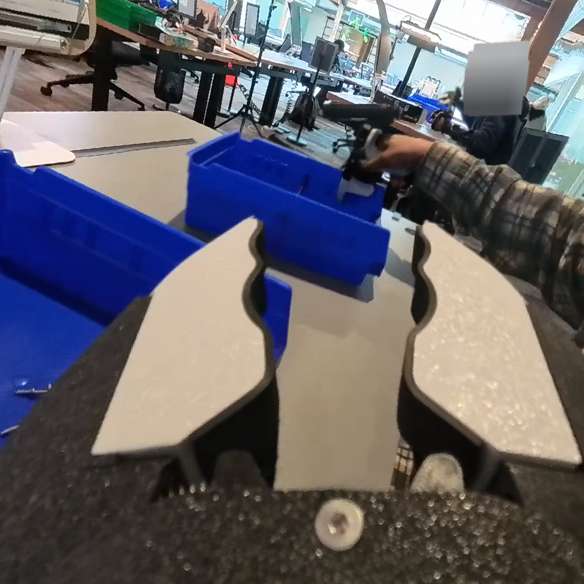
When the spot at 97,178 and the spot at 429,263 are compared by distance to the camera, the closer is the spot at 429,263.
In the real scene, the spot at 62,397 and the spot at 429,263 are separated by eight centimetres, point to point.
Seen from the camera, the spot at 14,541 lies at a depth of six centimetres.
